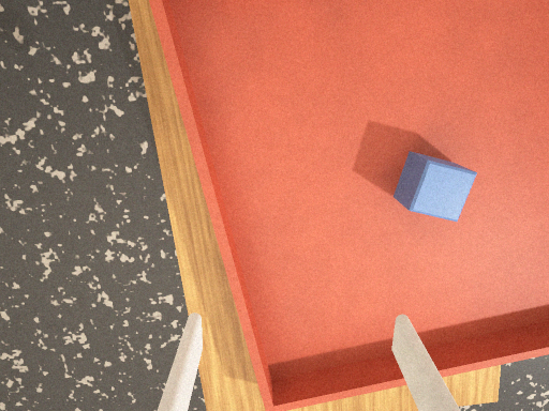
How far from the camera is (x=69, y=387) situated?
0.902ft

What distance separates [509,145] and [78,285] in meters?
0.27

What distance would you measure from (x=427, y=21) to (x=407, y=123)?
0.05 metres

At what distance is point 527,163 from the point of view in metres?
0.24

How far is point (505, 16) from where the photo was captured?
8.44 inches

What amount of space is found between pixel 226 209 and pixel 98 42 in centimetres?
11.1

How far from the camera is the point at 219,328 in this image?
267mm

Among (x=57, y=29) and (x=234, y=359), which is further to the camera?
(x=234, y=359)

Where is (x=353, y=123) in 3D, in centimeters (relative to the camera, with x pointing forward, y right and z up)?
(22.7, 4.4, 4.6)

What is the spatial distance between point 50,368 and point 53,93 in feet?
0.58

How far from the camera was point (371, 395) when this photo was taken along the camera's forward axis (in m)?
0.29

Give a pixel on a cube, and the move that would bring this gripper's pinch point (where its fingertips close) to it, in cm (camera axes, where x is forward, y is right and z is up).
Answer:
(433, 186), offset (8.9, 7.5, 4.8)

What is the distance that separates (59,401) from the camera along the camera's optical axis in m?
0.28

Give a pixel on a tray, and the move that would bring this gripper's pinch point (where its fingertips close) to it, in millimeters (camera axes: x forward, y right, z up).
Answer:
(331, 167), offset (112, 26, 60)

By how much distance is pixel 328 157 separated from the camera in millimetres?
232

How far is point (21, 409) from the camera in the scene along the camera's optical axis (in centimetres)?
27.8

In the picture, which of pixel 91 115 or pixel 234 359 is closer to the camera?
pixel 91 115

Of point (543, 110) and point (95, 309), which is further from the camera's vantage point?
point (95, 309)

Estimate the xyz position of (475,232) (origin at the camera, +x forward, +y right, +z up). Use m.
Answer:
(0.252, 0.124, -0.017)
